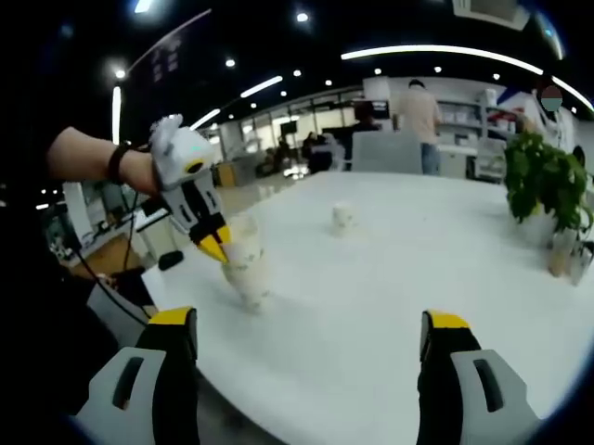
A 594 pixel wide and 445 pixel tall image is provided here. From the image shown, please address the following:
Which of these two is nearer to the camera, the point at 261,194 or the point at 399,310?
the point at 399,310

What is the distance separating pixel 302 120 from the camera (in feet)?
17.79

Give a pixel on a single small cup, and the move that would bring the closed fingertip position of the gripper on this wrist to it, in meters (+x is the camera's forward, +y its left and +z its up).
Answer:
(342, 218), offset (0.350, -0.077, 0.074)

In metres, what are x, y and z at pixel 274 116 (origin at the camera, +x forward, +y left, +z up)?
(5.433, 1.017, 3.433)

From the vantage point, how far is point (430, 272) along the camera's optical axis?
1.076 feet

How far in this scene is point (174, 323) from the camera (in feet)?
0.25

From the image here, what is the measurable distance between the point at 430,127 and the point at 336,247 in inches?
81.39

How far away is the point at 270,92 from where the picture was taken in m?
4.98

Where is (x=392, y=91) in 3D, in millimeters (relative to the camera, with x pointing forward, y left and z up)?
(3783, -2156, 3407)

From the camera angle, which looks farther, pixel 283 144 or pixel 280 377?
pixel 283 144

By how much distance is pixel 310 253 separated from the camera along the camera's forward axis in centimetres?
46.5

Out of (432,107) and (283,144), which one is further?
(283,144)

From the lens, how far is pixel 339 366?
0.21 m

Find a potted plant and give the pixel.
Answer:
[548, 190]

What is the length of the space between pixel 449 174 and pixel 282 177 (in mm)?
4184

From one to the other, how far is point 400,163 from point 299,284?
0.99 metres

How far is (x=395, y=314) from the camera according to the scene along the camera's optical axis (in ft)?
0.87

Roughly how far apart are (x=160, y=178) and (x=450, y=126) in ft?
17.45

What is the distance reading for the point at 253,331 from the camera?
280 mm
